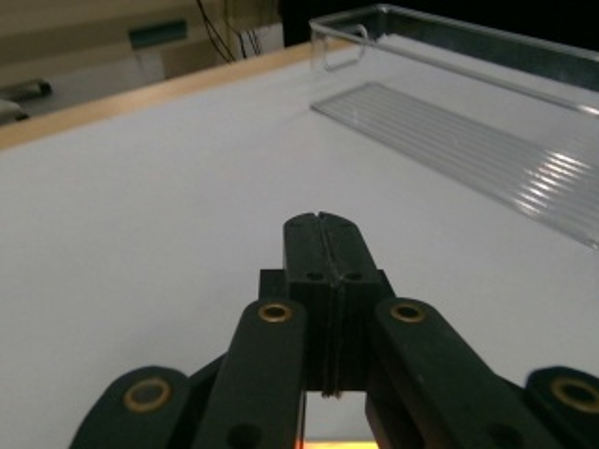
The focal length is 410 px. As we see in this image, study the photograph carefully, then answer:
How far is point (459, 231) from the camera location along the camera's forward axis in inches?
9.82

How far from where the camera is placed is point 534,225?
0.26 meters

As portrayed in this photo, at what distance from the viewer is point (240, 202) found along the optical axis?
264 millimetres

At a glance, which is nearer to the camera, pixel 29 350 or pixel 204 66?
pixel 29 350

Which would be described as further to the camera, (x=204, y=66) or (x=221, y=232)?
(x=204, y=66)

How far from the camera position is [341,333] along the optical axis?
0.07m

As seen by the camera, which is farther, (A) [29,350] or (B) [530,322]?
(B) [530,322]

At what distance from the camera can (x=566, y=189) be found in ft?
0.92

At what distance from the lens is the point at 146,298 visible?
201mm

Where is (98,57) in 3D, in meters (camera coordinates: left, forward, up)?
(0.650, 1.268, 0.541)

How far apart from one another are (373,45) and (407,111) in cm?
8.3

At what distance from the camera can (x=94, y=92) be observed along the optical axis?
6.192ft

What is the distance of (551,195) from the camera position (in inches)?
10.87

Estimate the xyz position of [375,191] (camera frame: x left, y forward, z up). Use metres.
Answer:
(-0.051, 0.277, 0.022)

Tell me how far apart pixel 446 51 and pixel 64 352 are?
351 millimetres

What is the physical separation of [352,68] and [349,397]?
0.910 feet

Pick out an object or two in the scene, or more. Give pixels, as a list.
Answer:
- clear plastic tray [485,141]

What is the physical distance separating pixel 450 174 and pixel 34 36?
51.35 inches
